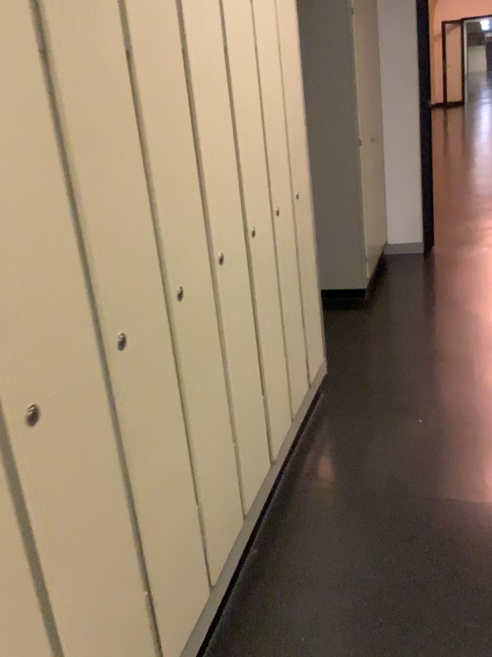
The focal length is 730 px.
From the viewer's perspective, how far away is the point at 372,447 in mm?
2846

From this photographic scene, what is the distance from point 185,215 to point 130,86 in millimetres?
366

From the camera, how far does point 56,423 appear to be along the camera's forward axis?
121 cm

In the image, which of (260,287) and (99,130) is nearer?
(99,130)

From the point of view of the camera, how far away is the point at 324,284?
4.68m

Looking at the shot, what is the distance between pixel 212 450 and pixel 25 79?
1.10 m

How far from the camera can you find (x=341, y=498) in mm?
2542

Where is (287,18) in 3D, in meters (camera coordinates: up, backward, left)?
(1.16, -2.71, -0.15)

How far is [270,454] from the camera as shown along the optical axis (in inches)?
98.1

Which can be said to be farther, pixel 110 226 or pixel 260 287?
pixel 260 287

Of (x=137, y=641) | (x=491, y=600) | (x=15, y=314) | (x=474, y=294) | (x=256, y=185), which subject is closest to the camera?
(x=15, y=314)

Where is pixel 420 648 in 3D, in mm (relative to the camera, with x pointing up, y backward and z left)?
(-814, -1849, -443)

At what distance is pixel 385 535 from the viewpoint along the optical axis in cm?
231

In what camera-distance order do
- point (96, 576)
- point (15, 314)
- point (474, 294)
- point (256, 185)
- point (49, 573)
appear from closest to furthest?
point (15, 314) → point (49, 573) → point (96, 576) → point (256, 185) → point (474, 294)

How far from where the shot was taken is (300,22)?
3973 mm

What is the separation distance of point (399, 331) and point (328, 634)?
2314 mm

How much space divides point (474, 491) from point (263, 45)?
1670mm

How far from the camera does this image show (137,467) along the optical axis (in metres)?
1.50

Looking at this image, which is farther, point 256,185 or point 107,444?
point 256,185

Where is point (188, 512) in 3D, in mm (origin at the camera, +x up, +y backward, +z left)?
(-441, -1759, 138)

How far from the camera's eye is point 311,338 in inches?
121

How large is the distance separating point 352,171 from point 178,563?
131 inches

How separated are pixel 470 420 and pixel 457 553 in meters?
0.88
